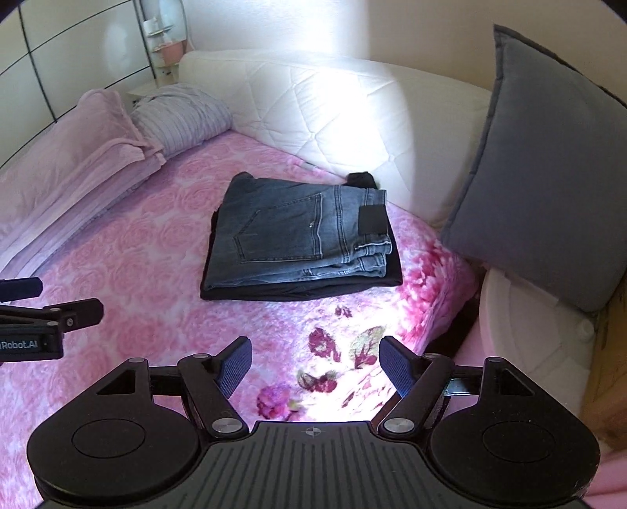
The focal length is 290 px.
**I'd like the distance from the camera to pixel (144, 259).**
Roughly 53.0 centimeters.

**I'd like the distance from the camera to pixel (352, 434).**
Roughly 5.6 centimeters.

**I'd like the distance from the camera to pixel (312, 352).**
Roughly 40.4 centimeters.

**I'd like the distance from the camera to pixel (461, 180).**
Roughly 45.1 centimeters.

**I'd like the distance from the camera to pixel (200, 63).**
Roughly 77.4 centimeters.

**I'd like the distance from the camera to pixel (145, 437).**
Roughly 4.9 centimeters.

